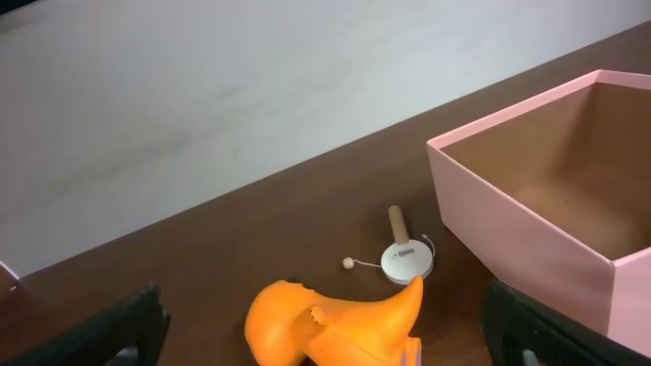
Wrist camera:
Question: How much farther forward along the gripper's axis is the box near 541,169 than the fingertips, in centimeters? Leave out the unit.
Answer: 25.5

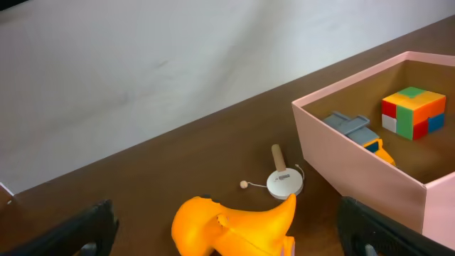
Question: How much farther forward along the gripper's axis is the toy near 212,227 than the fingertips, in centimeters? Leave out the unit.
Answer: 9.7

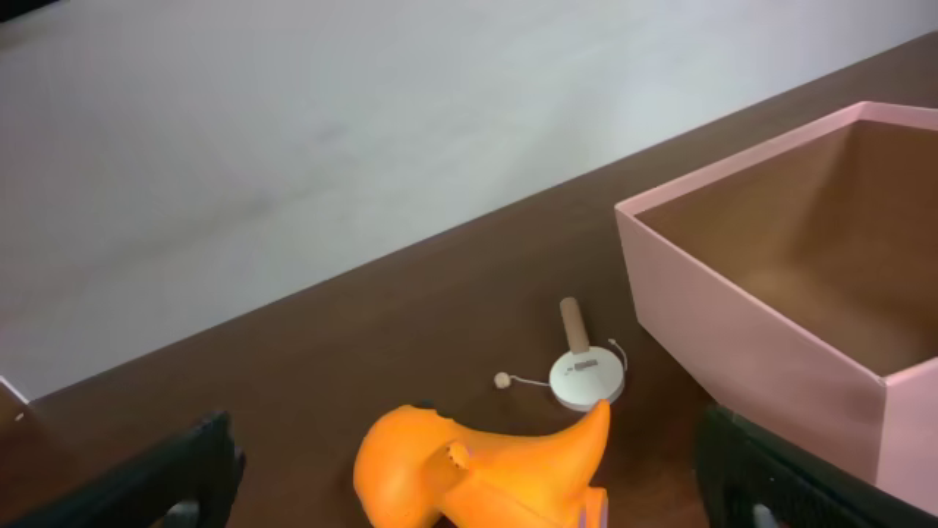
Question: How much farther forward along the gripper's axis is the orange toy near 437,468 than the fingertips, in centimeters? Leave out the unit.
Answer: 9.6

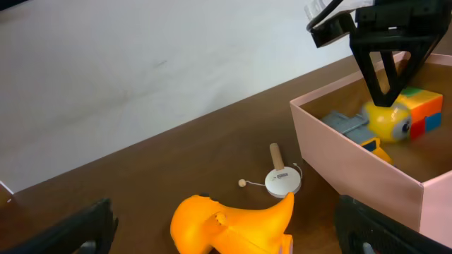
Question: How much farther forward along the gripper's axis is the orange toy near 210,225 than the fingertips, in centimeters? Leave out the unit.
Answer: 9.7

